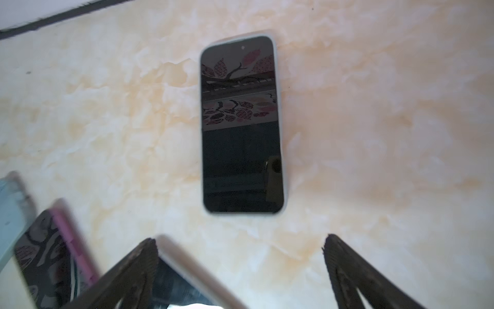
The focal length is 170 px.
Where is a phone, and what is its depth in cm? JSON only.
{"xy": [240, 111], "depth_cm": 15.5}
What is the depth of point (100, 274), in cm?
17.7
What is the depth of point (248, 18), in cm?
17.5
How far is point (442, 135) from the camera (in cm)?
12.9
